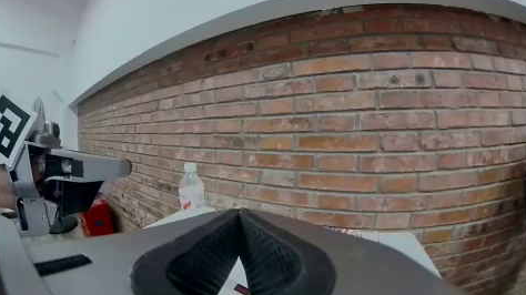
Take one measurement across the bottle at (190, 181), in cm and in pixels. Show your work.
Real span ≈ 11.8 cm
Edges: (188, 163), (193, 207)
Apparent span = sqrt((193 - 188)^2 + (207 - 163)^2) = 44 px
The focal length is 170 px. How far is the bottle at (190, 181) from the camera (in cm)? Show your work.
Distance from the camera = focal length * real span / apparent span = 170 * 11.8 / 44 = 45.6 cm
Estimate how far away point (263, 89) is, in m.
0.56
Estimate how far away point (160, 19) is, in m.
0.62
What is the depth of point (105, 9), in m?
0.96
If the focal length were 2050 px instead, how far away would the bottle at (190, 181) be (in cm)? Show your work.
Distance from the camera = focal length * real span / apparent span = 2050 * 11.8 / 44 = 549.8 cm
